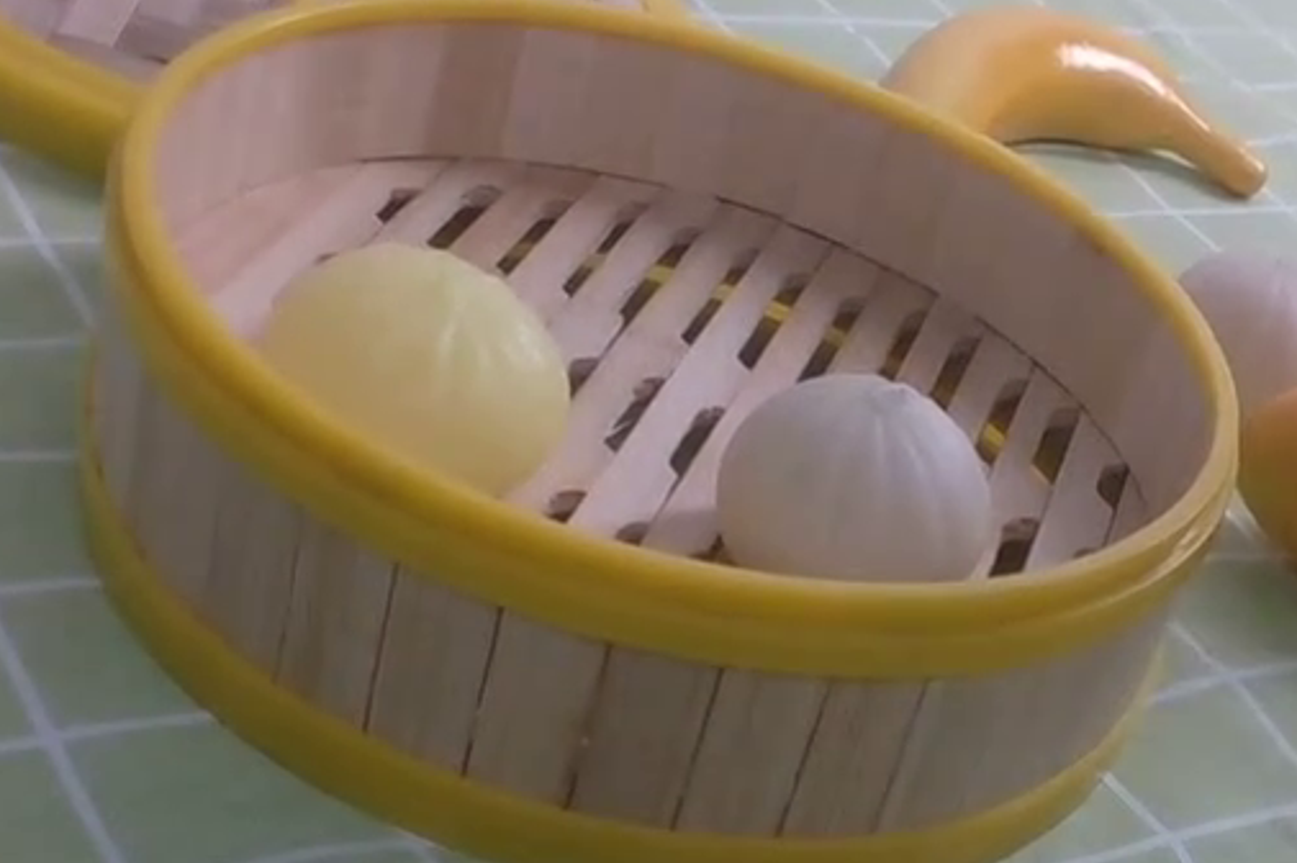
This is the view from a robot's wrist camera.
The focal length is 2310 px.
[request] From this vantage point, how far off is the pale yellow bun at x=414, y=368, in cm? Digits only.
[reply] 40.0
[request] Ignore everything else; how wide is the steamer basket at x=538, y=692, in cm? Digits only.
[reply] 19.5
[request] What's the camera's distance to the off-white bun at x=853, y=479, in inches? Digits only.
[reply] 16.0
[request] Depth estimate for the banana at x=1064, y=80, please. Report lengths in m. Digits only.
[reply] 0.683
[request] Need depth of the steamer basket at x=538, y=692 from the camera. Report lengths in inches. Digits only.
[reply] 14.7
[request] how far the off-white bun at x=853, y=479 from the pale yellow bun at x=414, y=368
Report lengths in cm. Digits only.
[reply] 7.8
